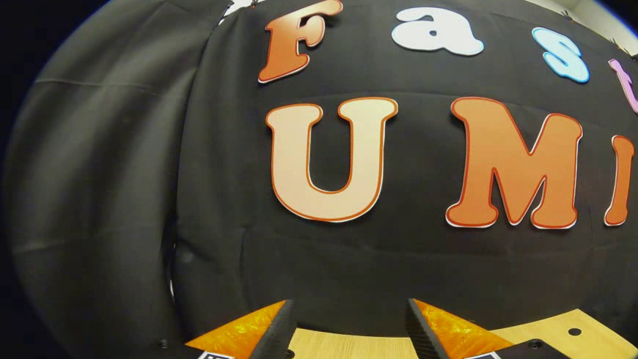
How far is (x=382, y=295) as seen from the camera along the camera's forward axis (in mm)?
490

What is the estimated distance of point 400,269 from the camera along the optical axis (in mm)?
475

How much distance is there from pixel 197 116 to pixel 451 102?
66.3 cm

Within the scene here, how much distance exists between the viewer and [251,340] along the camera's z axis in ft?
0.28

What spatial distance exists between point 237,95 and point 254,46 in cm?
22.3

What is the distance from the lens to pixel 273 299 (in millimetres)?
590

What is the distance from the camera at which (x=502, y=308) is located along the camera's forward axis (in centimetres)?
38.4

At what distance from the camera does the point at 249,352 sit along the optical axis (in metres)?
0.07

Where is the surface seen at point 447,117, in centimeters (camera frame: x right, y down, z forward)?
(26.6, -15.9, 43.1)

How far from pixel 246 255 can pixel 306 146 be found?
0.39 metres

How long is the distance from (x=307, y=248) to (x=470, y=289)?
42.5 cm

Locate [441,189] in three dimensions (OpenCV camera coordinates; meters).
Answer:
(0.253, 0.019, 0.438)

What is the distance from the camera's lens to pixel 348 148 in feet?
1.72

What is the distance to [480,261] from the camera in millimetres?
405

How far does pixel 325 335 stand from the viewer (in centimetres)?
51.6

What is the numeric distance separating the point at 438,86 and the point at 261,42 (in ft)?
1.95

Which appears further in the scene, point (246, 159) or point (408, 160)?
point (246, 159)

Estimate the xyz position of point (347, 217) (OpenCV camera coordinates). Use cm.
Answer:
(6.3, 9.7, 52.3)

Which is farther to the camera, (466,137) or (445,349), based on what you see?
(466,137)

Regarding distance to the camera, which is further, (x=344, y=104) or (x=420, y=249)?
(x=344, y=104)

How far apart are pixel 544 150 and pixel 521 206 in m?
0.16
